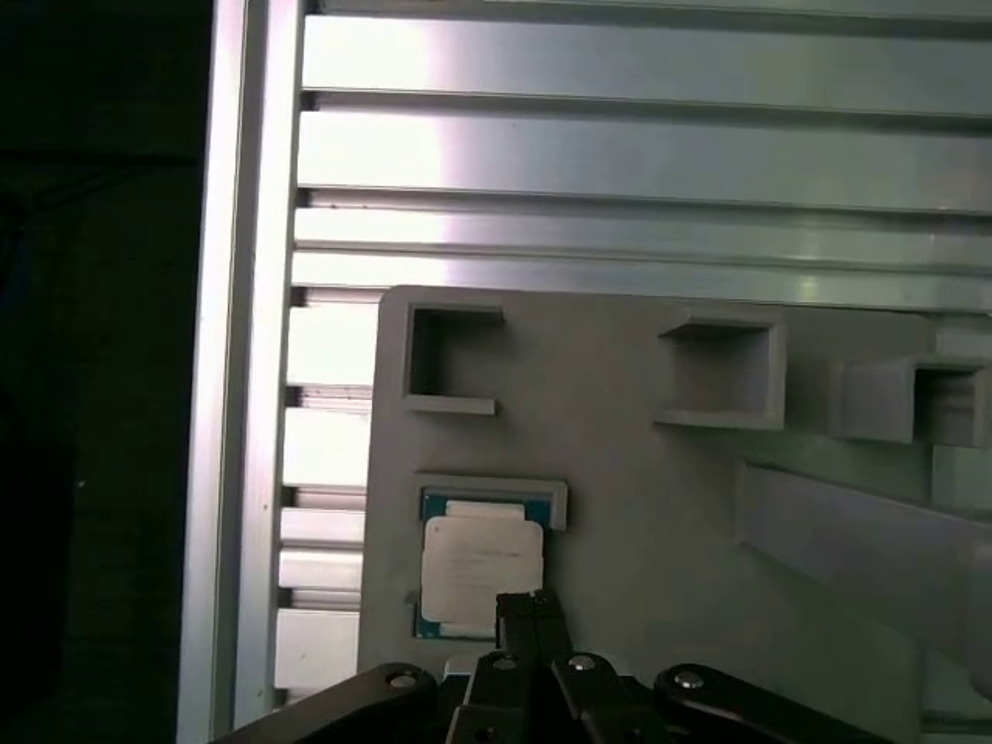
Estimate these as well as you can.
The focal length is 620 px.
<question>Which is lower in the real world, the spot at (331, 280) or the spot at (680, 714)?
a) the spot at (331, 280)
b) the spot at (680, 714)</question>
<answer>a</answer>
